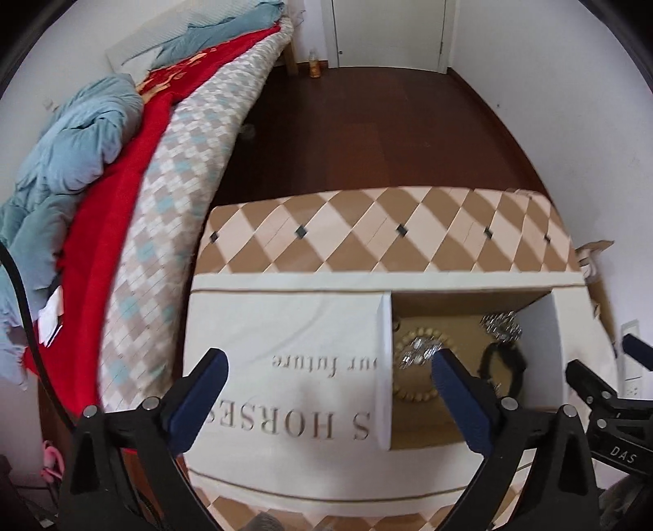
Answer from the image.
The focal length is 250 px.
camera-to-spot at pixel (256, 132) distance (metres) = 1.102
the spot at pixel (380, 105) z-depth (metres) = 1.124
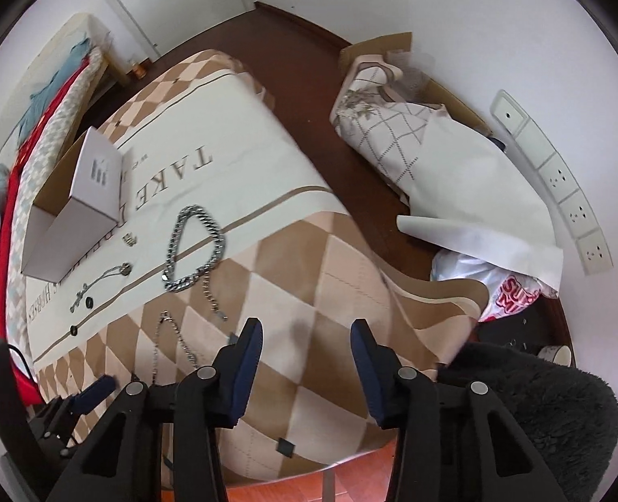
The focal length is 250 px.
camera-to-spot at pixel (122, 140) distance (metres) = 0.262
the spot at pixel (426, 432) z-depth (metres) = 0.048
